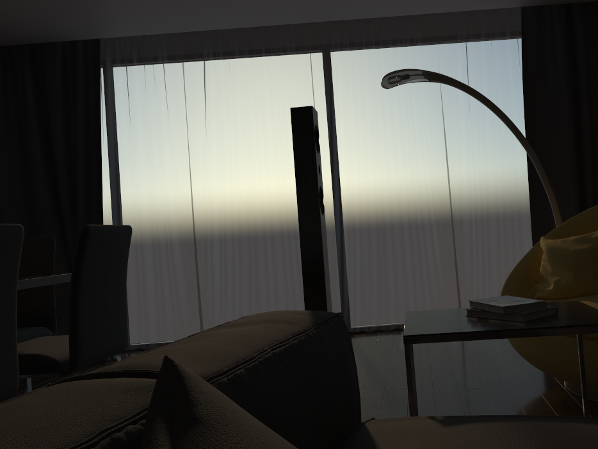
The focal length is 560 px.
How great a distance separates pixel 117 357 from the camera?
476 centimetres

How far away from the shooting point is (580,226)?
127 inches

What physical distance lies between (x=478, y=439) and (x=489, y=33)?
4.31m

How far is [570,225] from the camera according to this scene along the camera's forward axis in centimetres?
327

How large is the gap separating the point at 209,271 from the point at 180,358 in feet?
13.1

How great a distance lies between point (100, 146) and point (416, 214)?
8.79 feet

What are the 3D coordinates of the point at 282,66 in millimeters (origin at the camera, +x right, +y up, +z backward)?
(-141, 1361, -4874)

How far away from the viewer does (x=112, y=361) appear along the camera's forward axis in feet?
15.1

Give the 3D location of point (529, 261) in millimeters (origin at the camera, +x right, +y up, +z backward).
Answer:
(1373, -219, -3230)

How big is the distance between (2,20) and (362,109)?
2680 millimetres

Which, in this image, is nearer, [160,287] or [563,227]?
[563,227]

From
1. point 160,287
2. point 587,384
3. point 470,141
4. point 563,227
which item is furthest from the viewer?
point 160,287

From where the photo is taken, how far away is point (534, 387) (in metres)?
2.77

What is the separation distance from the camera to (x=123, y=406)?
2.42ft

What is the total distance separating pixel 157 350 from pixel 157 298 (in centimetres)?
407

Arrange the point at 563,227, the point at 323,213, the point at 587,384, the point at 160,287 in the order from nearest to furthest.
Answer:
the point at 323,213 < the point at 587,384 < the point at 563,227 < the point at 160,287

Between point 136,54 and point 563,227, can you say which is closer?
point 563,227

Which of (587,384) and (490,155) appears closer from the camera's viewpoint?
(587,384)

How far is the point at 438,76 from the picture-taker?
3.24 meters

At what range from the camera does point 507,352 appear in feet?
11.7

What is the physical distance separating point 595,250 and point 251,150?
295 centimetres

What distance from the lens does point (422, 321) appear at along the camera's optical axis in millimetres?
1727

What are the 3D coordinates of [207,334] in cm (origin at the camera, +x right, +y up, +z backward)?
(-18, -22, -116)
